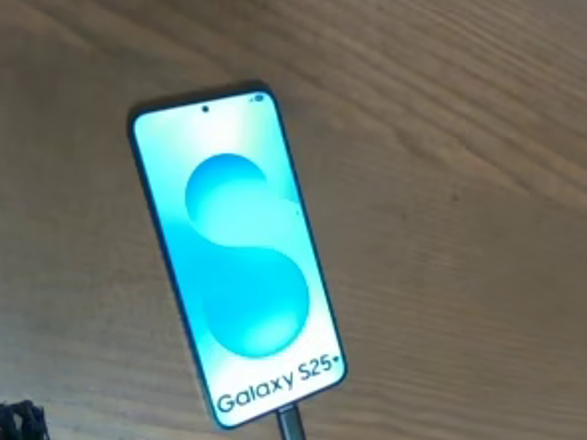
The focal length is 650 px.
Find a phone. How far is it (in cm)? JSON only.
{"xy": [207, 134], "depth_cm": 30.8}
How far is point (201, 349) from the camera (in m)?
0.305
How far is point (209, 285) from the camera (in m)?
0.307
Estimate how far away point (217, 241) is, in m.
0.309
